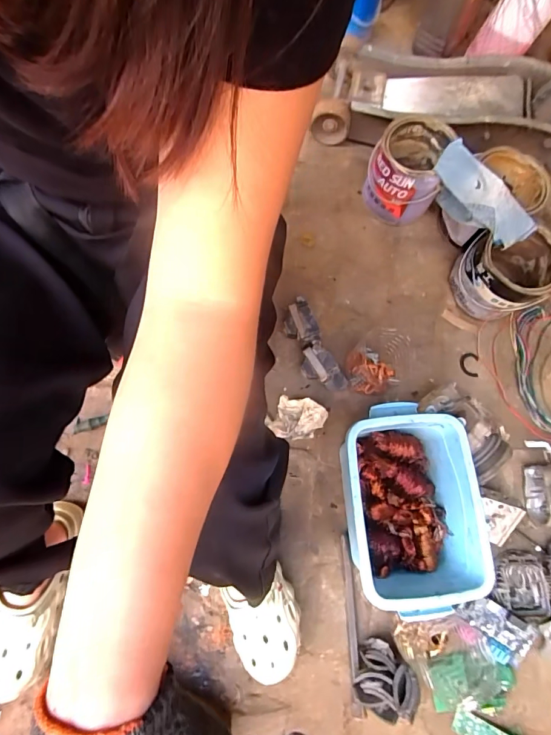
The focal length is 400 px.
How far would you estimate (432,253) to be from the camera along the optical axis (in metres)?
0.899

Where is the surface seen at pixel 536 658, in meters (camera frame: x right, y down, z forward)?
(0.454, 0.504, 0.687)

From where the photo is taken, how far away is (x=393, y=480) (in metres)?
0.672

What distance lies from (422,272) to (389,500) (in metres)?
0.508

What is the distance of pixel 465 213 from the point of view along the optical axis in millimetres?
790

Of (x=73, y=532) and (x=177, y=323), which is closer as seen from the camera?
(x=177, y=323)

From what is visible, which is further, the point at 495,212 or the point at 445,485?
the point at 495,212

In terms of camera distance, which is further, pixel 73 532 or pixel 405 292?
pixel 405 292

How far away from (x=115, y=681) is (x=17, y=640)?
0.570 metres

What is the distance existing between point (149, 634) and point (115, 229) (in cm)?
34.7

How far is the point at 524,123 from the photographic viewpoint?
0.849 metres

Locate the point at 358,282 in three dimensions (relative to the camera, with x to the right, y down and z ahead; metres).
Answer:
(0.185, -0.191, 0.874)

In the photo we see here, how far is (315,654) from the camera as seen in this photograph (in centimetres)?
67.6

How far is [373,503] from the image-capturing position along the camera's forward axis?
0.671 metres

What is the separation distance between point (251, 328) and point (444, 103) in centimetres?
92.2

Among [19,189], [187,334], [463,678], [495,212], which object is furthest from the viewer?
[495,212]

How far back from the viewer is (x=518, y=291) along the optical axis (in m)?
0.756

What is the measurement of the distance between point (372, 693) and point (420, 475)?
344 mm

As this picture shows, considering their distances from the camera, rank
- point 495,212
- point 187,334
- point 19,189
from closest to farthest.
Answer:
point 187,334 → point 19,189 → point 495,212

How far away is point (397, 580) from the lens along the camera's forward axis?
2.164ft

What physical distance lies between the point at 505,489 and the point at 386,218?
2.066 feet

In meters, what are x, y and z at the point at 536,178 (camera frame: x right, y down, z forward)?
(0.532, -0.386, 0.788)

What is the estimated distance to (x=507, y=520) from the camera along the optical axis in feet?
2.330
